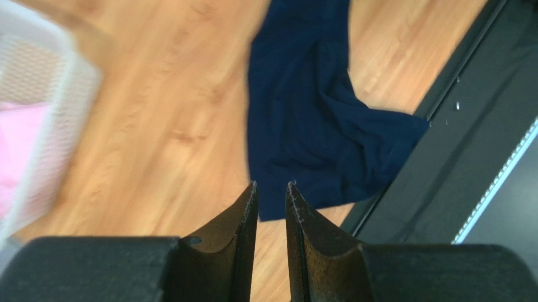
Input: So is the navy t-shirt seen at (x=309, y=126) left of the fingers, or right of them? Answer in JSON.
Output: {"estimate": "right"}
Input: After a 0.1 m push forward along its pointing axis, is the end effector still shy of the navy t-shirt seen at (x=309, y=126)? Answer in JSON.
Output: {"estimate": true}
